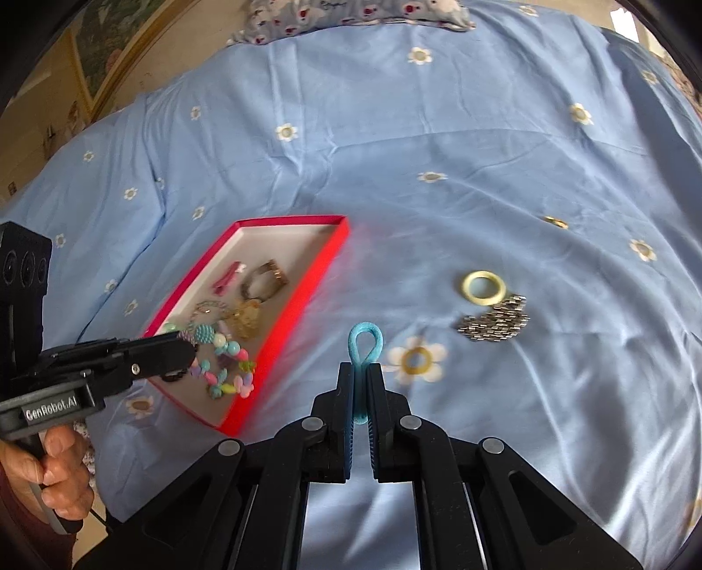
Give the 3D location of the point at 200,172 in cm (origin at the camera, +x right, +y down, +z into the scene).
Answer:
(-43.3, -35.5, 59.7)

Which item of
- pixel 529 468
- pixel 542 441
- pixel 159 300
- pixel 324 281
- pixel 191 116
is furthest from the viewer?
pixel 191 116

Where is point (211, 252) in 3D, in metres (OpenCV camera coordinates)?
(-0.229, -0.076, 0.378)

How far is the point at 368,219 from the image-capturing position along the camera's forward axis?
1.144ft

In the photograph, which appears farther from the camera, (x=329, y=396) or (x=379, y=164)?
(x=379, y=164)

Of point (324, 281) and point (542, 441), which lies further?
point (324, 281)

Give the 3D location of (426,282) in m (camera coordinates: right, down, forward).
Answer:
(0.068, -0.018, 0.255)

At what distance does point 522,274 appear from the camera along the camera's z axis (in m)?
0.218

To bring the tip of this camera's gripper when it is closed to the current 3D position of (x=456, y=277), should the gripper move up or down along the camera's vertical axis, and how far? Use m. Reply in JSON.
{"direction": "up", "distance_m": 0.059}

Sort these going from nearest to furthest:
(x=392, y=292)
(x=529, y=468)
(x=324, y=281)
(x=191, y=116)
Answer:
(x=529, y=468), (x=392, y=292), (x=324, y=281), (x=191, y=116)

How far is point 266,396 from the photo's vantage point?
211mm

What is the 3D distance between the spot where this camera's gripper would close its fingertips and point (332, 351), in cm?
10.3

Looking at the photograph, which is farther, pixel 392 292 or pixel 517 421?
pixel 392 292

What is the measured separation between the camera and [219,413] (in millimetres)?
214

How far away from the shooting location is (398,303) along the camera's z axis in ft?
0.813

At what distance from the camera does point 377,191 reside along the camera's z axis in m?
0.391

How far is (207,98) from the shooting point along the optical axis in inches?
18.59

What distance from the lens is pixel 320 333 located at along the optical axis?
0.814ft

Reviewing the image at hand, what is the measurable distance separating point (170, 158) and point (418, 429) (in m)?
0.934

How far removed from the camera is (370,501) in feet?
0.427

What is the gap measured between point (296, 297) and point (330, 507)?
18.9 cm

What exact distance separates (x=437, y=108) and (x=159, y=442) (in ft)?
2.124

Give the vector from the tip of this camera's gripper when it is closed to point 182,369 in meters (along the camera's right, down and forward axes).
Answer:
(-0.105, 0.004, 0.004)

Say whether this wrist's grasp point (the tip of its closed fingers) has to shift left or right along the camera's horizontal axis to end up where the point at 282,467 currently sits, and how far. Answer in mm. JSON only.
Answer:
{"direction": "left", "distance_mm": 21}

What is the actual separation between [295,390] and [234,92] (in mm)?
663

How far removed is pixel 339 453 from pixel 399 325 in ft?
0.550

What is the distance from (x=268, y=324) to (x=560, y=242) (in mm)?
324
